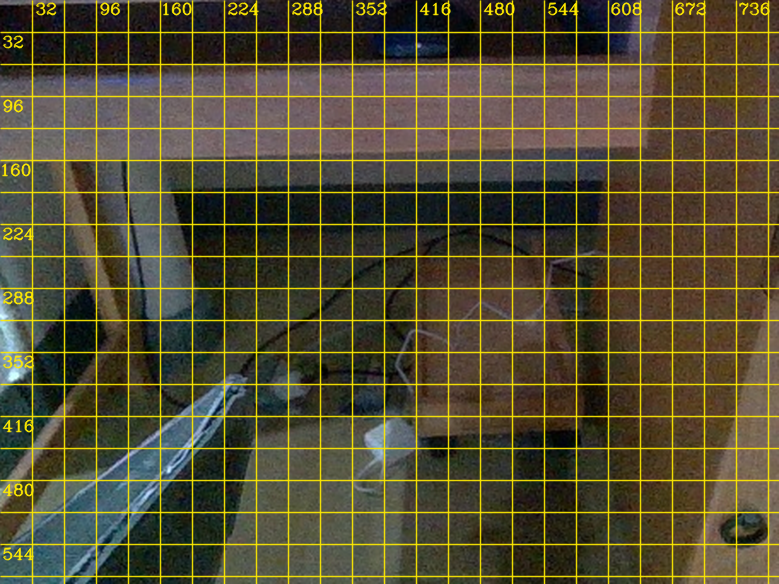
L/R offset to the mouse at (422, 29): Left 0.03 m.
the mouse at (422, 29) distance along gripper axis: 0.30 m.
